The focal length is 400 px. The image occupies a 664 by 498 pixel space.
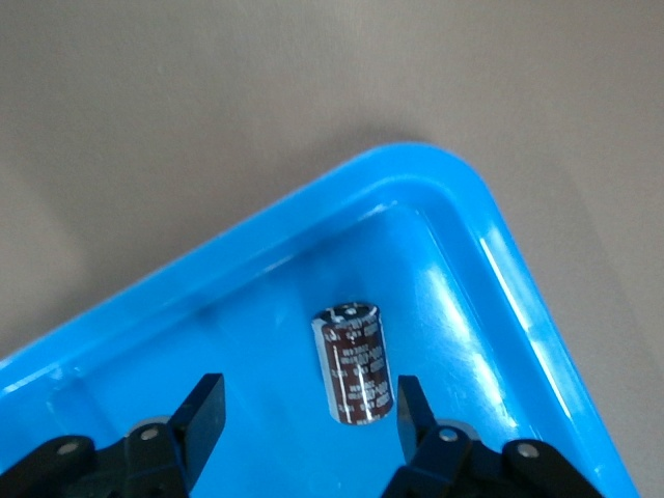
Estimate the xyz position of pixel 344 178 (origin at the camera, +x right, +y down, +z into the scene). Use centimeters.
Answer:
(0.4, -2.7, 14.7)

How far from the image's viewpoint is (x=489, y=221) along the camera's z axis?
0.486ft

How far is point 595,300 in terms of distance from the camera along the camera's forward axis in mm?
187

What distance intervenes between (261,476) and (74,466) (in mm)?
130

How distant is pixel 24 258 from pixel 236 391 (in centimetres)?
12.4

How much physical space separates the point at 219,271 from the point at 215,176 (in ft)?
0.173

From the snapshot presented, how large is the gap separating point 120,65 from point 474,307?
19.4cm

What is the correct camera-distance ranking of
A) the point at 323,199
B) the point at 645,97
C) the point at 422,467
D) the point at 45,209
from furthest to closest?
the point at 45,209
the point at 645,97
the point at 323,199
the point at 422,467

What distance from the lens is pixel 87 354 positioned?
0.171 metres

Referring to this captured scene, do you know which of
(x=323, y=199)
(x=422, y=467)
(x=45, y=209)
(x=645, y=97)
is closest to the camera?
(x=422, y=467)

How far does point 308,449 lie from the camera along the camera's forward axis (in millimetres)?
204

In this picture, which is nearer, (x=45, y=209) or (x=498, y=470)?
(x=498, y=470)

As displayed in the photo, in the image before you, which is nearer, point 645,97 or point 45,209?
point 645,97

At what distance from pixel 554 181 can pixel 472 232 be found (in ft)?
0.192

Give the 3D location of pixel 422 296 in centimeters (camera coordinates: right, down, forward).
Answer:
(4.0, 2.0, 18.6)

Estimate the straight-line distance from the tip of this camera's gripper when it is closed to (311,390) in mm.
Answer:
34

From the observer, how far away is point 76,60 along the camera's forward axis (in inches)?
7.06

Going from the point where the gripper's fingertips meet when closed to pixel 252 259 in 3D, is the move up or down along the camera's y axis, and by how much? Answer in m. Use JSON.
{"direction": "up", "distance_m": 0.060}

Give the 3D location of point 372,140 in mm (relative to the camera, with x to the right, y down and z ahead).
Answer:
(17, -50, 178)

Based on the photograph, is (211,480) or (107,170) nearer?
(107,170)

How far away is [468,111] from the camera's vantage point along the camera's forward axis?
6.86 inches

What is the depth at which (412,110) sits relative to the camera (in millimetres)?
175

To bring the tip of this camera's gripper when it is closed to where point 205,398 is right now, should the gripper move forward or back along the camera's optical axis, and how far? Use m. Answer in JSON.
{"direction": "back", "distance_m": 0.029}

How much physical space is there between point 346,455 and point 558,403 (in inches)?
4.09

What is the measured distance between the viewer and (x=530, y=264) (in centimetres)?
18.5

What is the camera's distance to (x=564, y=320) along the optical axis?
0.189 m

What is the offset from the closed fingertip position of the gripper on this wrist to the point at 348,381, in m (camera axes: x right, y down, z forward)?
(0.016, -0.009, 0.002)
